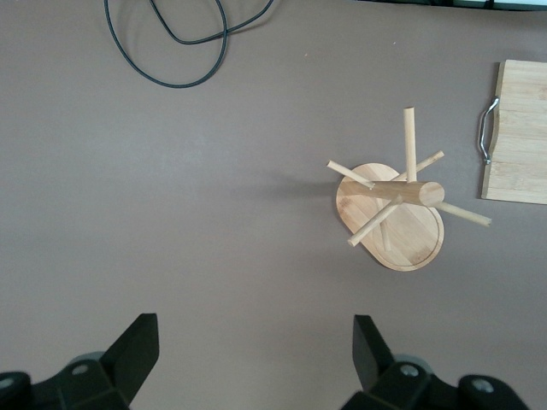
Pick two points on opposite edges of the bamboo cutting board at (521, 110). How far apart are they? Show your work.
Real span ≈ 23.9 cm
Endpoints: (514, 201), (525, 61)
Span in the image = √((525 - 514)² + (201 - 61)²) = 140 px
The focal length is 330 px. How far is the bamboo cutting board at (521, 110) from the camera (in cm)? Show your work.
Distance from the camera = focal length × real span / span in the image = 330 × 23.9 / 140 = 56.3 cm
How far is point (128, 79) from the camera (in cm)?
59.3
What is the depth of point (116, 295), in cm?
62.5
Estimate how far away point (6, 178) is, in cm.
61.0
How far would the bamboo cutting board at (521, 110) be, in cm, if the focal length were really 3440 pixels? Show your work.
Distance from the camera = focal length × real span / span in the image = 3440 × 23.9 / 140 = 587.3 cm
